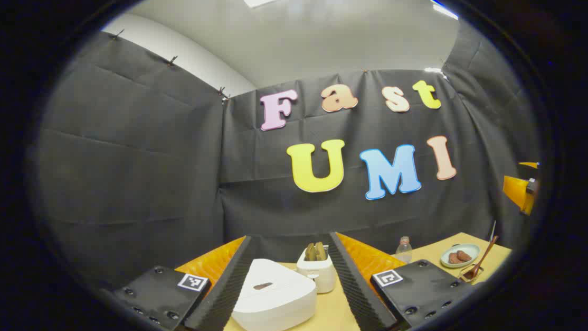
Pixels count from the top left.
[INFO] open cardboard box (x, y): not in frame
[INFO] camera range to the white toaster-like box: 0.48 meters
